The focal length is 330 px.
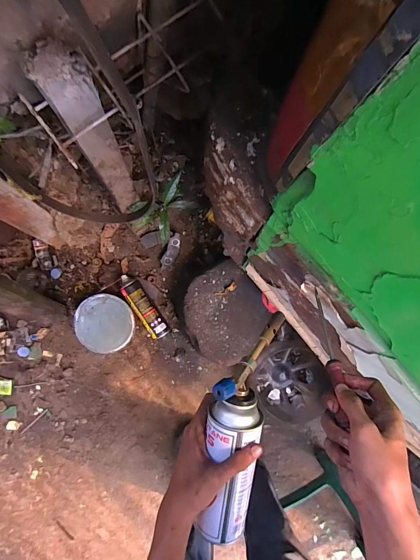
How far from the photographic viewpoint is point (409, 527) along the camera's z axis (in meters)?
0.274

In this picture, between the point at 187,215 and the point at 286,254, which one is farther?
the point at 187,215

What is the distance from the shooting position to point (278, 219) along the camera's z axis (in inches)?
16.45

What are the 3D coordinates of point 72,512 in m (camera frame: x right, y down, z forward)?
(-0.424, 0.719, 0.993)

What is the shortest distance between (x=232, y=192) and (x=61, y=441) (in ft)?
3.202

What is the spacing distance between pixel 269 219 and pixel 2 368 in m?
0.992

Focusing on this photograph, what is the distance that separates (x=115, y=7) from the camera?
0.389 meters

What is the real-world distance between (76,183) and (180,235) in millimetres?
333

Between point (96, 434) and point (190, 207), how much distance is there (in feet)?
2.564

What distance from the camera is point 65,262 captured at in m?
1.054

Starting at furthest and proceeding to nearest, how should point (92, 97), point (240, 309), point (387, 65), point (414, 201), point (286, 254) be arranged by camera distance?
point (240, 309) > point (286, 254) > point (92, 97) > point (414, 201) > point (387, 65)

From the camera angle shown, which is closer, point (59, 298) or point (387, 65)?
point (387, 65)

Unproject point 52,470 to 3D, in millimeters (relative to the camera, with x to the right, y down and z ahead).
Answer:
(-487, 591, 999)

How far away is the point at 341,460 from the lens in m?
0.322

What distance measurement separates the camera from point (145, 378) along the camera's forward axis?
1.064 meters

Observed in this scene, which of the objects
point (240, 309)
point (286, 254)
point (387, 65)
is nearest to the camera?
point (387, 65)

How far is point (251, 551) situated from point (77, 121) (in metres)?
0.916

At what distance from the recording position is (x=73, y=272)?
1049 millimetres

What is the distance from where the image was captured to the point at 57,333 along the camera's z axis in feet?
3.410

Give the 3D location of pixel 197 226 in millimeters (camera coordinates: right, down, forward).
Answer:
(-41, -174, 1059)

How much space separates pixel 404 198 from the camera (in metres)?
0.246

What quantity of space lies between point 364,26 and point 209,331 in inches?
32.76

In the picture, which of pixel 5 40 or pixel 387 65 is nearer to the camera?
pixel 387 65
